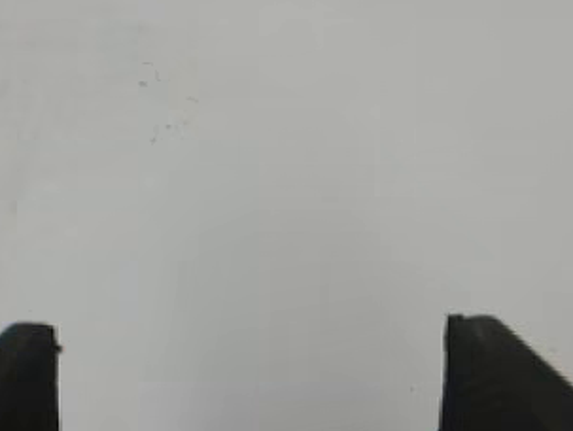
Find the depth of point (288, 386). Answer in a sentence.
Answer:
That's 0.379 m.
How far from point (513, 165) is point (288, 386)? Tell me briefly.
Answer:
roughly 0.163 m
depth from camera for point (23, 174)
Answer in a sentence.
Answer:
It's 0.435 m away.
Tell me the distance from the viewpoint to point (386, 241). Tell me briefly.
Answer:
Estimated at 0.424 m.
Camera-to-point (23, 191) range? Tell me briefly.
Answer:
Roughly 0.430 m from the viewpoint.
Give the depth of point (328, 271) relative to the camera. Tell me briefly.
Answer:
0.413 m.
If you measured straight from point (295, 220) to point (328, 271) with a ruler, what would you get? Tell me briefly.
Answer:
0.031 m or so.
